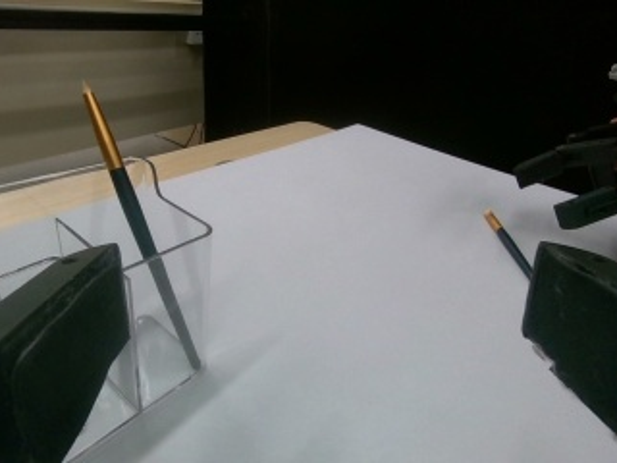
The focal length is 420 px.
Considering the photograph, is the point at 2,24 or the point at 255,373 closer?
the point at 255,373

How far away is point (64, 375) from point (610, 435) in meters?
0.27

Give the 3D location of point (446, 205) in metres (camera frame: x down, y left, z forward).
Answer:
(-0.028, -0.145, 0.450)

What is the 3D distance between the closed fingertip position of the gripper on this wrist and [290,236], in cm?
23.8

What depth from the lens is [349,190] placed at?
0.45 metres

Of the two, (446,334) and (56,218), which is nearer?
(56,218)

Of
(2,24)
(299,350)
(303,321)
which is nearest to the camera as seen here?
(299,350)

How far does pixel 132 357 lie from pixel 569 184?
1.09 metres

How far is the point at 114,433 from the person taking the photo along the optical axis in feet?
0.60

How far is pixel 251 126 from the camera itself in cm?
162.2

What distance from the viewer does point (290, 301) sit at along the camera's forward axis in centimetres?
28.0

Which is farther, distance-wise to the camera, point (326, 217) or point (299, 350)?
point (326, 217)

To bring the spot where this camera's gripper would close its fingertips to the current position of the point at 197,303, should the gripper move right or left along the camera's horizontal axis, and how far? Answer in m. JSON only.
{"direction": "left", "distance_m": 0.054}

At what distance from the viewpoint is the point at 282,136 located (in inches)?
25.16

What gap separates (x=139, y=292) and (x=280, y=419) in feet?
0.32

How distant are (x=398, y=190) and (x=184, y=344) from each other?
13.07 inches

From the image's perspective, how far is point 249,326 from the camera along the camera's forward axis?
25.4 cm

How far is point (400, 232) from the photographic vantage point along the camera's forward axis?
38.6cm

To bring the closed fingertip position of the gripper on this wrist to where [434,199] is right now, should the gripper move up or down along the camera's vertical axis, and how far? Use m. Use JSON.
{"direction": "up", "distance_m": 0.042}

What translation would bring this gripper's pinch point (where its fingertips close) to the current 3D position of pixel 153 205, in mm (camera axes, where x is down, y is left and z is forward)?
(-20, 78, 83)

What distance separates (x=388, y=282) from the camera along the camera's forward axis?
316 millimetres

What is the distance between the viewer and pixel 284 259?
32.2cm

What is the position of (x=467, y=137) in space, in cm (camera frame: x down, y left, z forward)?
(-25.0, -42.3, 114.0)

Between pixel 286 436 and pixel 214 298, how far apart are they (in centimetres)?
10.5

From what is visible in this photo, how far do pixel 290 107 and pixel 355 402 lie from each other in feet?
4.71

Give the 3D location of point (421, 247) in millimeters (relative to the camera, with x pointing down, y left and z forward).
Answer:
(14, -96, 366)

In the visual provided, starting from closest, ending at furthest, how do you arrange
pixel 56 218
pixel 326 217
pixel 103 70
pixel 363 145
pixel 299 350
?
1. pixel 56 218
2. pixel 299 350
3. pixel 326 217
4. pixel 363 145
5. pixel 103 70
